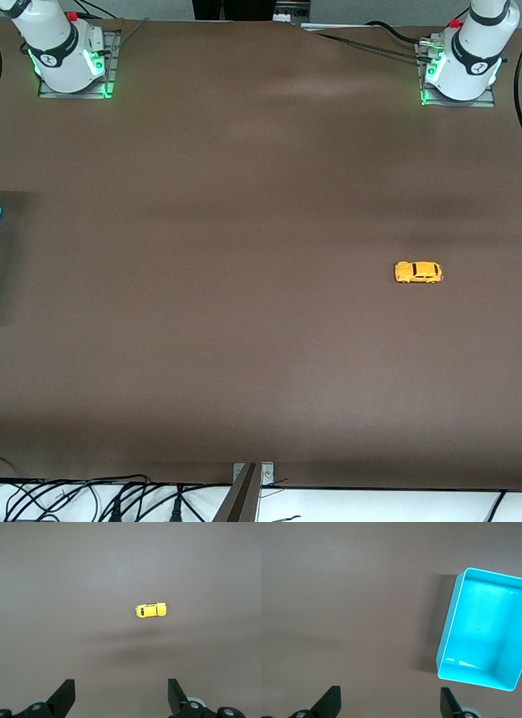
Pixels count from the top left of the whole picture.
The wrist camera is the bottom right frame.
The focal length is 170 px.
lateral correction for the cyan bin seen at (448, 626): right
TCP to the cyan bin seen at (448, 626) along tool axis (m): 0.342
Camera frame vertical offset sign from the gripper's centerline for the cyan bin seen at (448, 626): up
